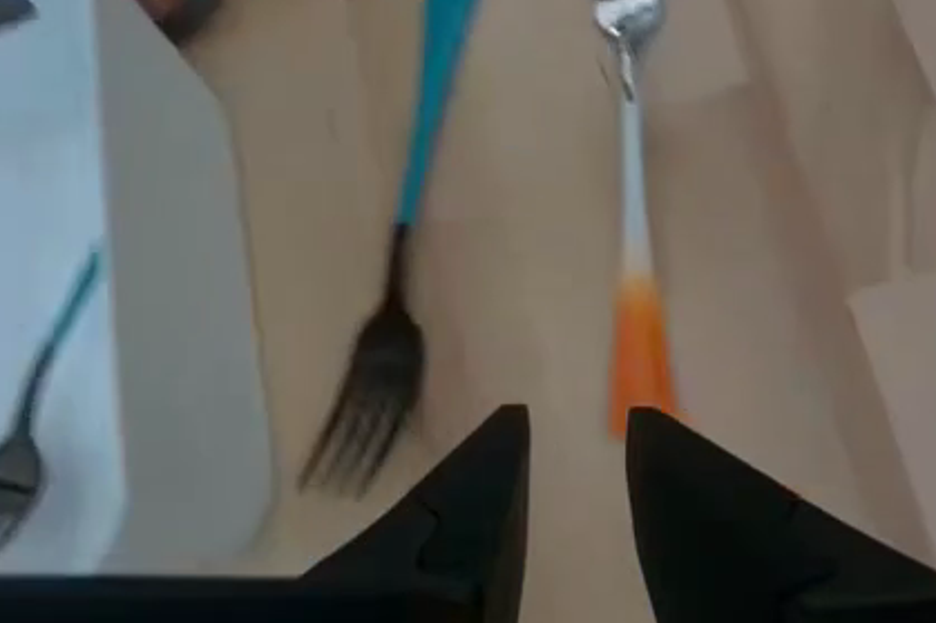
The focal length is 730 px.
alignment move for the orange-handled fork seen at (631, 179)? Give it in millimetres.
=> 25mm to the right / 18mm up.
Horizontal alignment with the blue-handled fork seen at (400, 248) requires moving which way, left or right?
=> Left.
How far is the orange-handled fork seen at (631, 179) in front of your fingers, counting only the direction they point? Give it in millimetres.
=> 143mm.
